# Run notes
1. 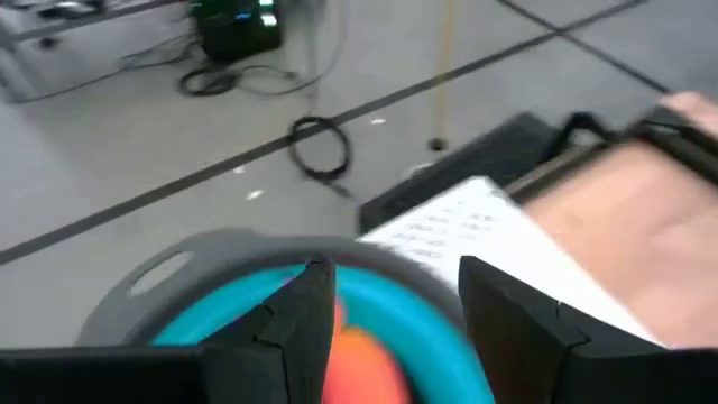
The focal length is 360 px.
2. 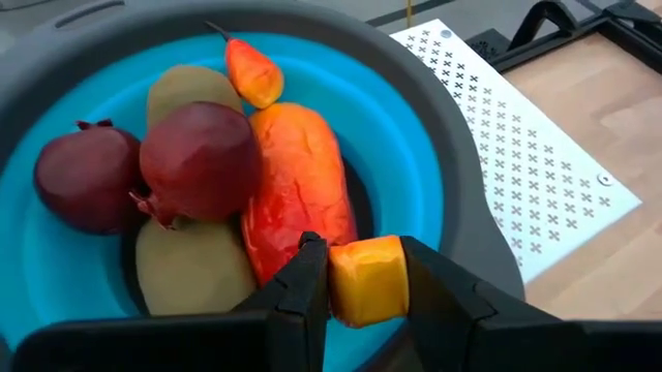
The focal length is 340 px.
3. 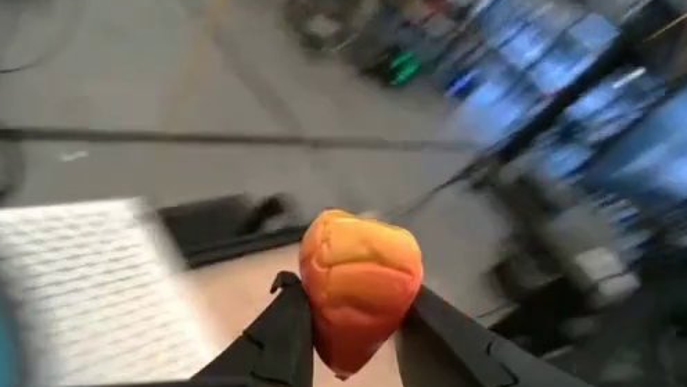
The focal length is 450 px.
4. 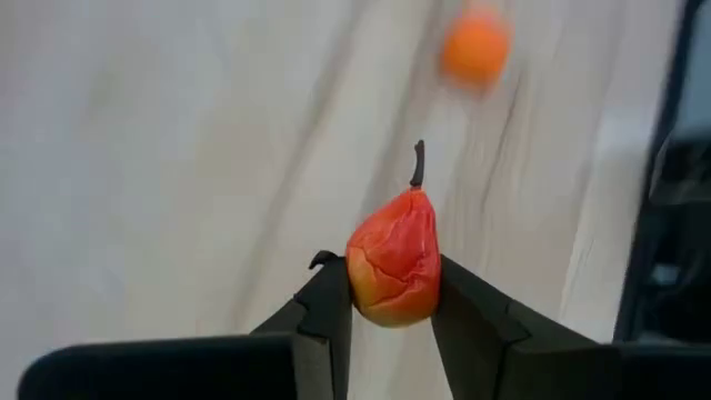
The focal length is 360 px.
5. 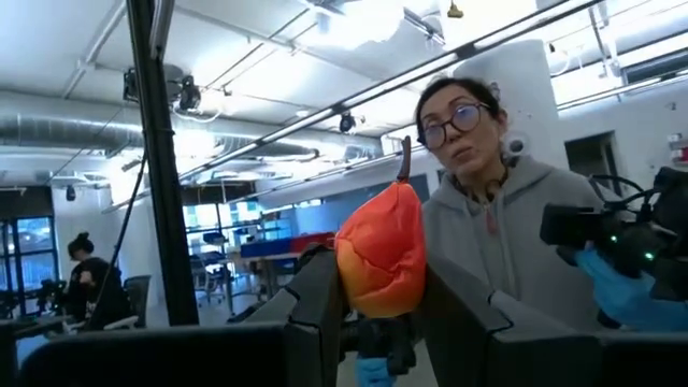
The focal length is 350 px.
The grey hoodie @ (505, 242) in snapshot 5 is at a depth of 57.1cm.
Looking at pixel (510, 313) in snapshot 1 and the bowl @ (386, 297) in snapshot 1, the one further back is the bowl @ (386, 297) in snapshot 1.
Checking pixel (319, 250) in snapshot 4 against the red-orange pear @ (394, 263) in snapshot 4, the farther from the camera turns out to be pixel (319, 250) in snapshot 4.
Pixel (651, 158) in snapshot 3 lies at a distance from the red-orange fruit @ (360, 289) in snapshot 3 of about 108.4cm.
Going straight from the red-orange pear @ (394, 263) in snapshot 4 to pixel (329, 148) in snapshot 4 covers 12.6cm.
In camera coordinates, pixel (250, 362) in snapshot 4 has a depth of 3.5cm.
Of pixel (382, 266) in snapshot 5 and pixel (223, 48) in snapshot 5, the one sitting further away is pixel (223, 48) in snapshot 5.
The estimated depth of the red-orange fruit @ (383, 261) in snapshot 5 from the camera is 9.0cm.
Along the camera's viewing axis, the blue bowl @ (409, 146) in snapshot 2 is 16.3cm out.
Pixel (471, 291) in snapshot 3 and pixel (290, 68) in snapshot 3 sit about 229.6cm from each other.
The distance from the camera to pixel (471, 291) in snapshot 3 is 282.8cm.
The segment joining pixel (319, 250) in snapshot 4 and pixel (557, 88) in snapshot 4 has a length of 19.4cm.
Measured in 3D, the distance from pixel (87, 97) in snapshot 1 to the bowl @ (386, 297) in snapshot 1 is 254.6cm.
